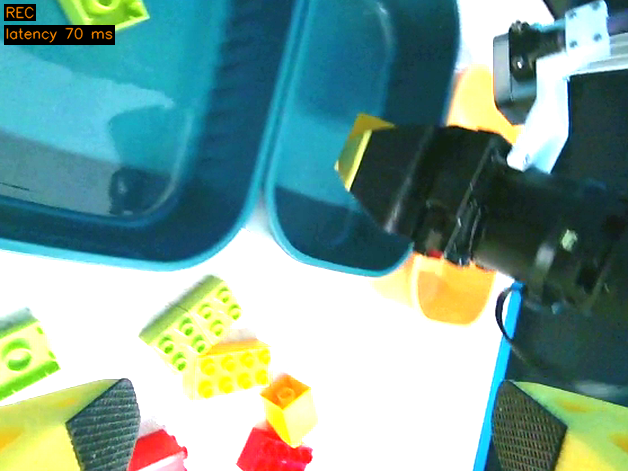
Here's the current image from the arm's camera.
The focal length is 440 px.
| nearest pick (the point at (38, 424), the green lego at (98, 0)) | point at (38, 424) |
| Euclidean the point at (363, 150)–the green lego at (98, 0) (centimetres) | 15 |
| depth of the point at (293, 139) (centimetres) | 34 |
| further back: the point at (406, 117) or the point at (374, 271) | point at (406, 117) |
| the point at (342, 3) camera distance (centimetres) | 35 |
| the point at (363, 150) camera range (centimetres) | 25 |
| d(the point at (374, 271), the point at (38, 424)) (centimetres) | 27 |
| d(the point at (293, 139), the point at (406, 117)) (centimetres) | 11 |
